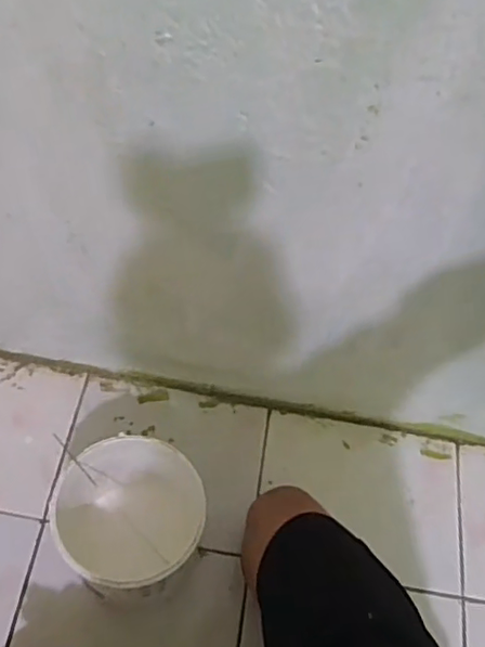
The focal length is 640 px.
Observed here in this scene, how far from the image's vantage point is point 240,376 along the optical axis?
3.308 feet

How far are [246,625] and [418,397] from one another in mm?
407

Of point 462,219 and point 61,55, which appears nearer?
point 61,55

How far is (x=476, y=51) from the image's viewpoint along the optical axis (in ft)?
1.694

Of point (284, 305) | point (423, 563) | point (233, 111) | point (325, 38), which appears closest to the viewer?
point (325, 38)

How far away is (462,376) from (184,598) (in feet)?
1.598

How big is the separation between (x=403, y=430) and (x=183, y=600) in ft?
1.413

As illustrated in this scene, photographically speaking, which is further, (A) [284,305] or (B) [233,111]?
(A) [284,305]

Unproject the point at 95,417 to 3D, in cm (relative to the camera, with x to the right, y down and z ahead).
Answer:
(-23.6, 15.3, 100.1)

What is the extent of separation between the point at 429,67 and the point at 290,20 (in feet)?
0.380

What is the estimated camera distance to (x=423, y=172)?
618 millimetres

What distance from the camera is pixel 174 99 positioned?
58.7cm

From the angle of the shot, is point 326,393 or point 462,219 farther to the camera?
point 326,393

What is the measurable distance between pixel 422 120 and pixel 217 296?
1.152 ft

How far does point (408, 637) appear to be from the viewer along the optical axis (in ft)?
2.094

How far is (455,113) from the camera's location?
56.2 centimetres

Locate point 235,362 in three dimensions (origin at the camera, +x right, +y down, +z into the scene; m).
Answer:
(-0.013, 0.062, 0.968)

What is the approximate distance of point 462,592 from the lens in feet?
2.961

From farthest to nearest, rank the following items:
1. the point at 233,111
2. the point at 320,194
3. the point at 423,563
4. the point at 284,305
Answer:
1. the point at 423,563
2. the point at 284,305
3. the point at 320,194
4. the point at 233,111

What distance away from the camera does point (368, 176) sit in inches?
24.79

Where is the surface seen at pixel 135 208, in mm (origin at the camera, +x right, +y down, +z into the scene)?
(-119, -123, 710)

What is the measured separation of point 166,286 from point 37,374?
34.5 cm

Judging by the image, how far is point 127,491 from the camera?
2.786 feet
